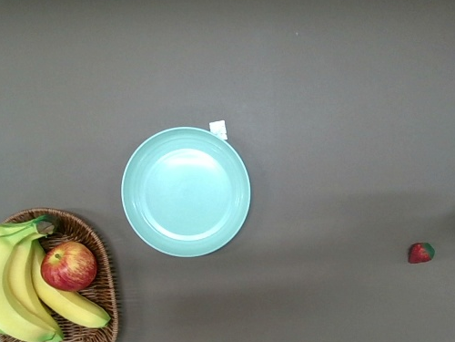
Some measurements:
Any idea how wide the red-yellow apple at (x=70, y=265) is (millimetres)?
Approximately 78mm
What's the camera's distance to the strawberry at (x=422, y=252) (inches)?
Approximately 21.1in
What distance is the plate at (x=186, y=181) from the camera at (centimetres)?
Approximately 55.6cm
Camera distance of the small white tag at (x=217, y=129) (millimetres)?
Approximately 550mm
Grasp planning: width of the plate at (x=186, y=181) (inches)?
Approximately 7.8in
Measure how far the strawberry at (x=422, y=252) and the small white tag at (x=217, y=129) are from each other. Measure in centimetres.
Approximately 36.7cm
